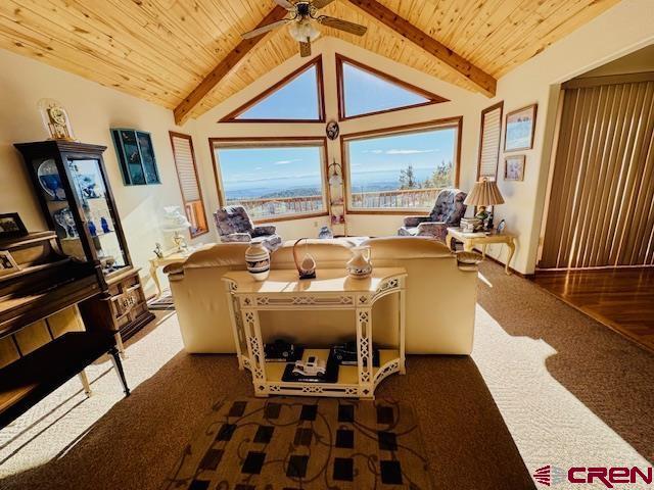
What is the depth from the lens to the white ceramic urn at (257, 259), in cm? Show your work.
Edge pixels: (256, 242), (258, 280)
Real span parallel to the image plane: about 24.3 cm
Span in pixels = sqrt((258 - 256)^2 + (280 - 242)^2) = 38 px
Focal length: about 270 px
Depth = focal length * real span / span in pixels = 270 * 24.3 / 38 = 172.7 cm
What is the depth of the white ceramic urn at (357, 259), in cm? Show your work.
Edge pixels: (359, 246), (359, 278)
Real span parallel to the image plane: about 19.2 cm
Span in pixels = 278 - 246 = 32 px
Depth = focal length * real span / span in pixels = 270 * 19.2 / 32 = 162.0 cm
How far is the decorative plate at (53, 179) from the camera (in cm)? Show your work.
Edge pixels: (46, 159), (59, 200)
Real span parallel to the image plane: about 34.5 cm
Span in pixels = sqrt((59 - 46)^2 + (200 - 159)^2) = 43 px
Depth = focal length * real span / span in pixels = 270 * 34.5 / 43 = 216.6 cm
